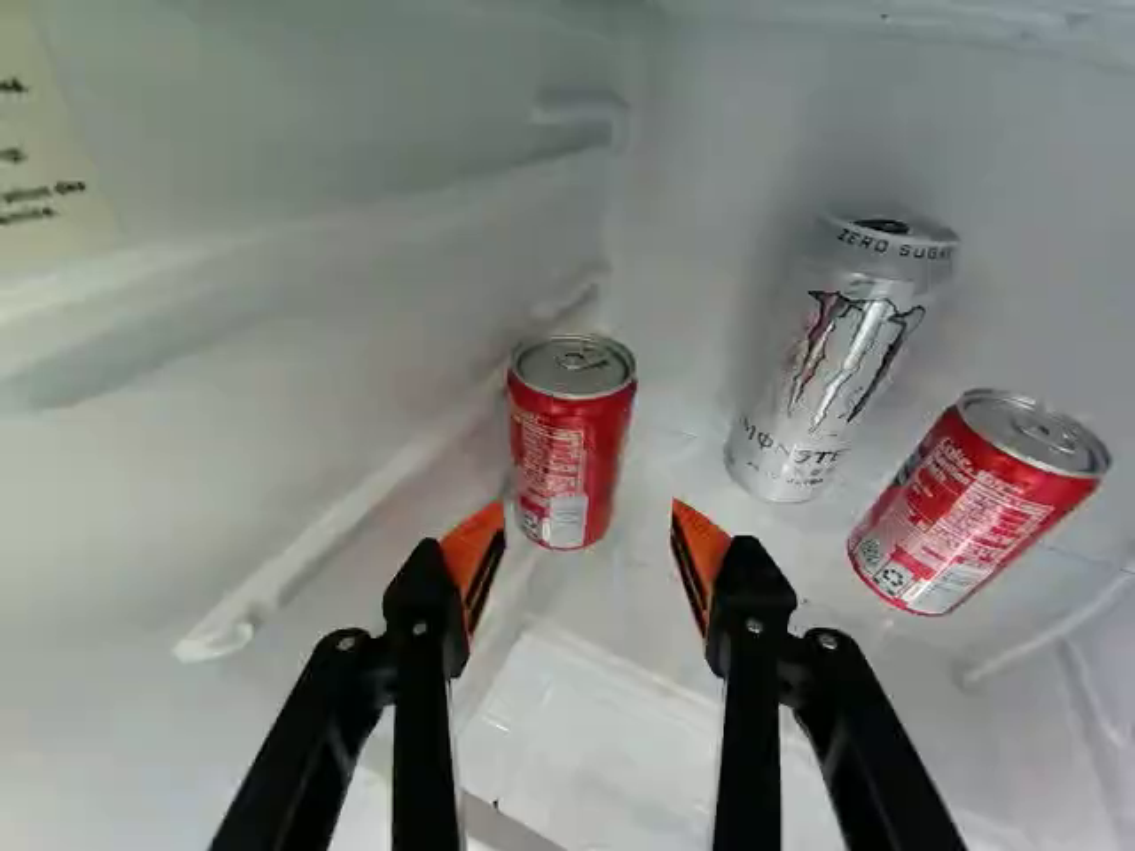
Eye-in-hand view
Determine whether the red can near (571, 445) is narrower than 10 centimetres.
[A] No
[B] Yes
B
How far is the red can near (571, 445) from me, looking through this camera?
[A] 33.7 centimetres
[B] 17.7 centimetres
B
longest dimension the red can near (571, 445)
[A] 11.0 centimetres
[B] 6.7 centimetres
A
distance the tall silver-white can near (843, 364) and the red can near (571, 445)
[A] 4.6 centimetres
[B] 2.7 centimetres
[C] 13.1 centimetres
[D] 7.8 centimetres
C
